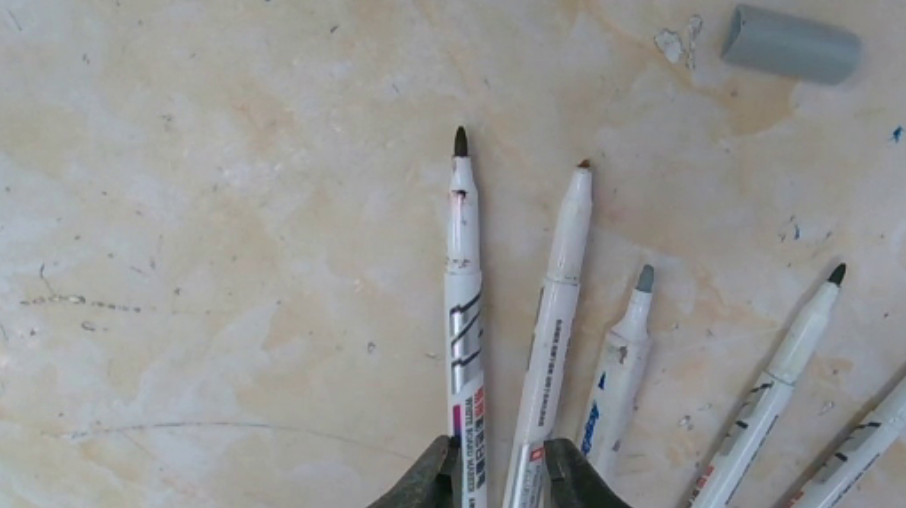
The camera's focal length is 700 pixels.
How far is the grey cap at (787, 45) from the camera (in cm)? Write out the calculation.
Physical span ≈ 3.1 cm
Opposite edges: (728, 32), (856, 62)
Apparent span = √((856 − 728)² + (62 − 32)²) = 131 px
Depth = focal length × physical span ÷ apparent span = 700 × 3.1 ÷ 131 = 16.6 cm
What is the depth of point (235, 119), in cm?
17.4
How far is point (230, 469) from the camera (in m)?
0.206
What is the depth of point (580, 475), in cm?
11.5
